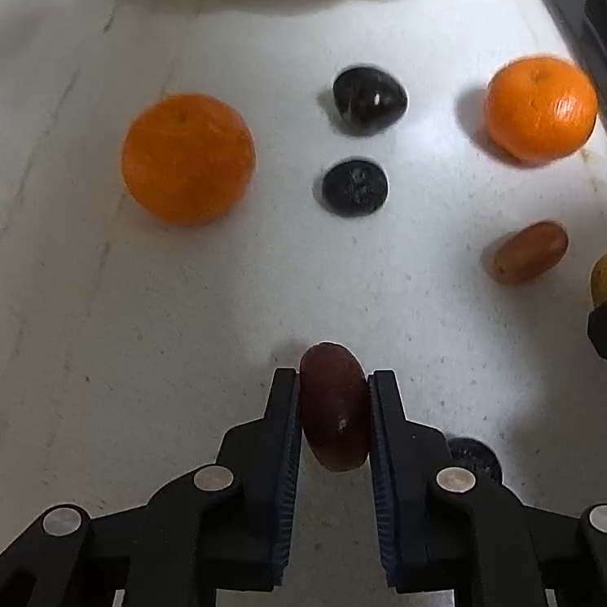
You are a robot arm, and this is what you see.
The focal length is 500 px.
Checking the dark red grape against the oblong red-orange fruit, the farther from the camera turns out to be the oblong red-orange fruit.
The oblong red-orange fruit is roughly 1.7 cm across.
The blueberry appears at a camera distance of 16.7 cm.
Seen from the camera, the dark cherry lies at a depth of 18.0 cm.
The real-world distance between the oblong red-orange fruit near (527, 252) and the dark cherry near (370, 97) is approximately 8.0 cm.
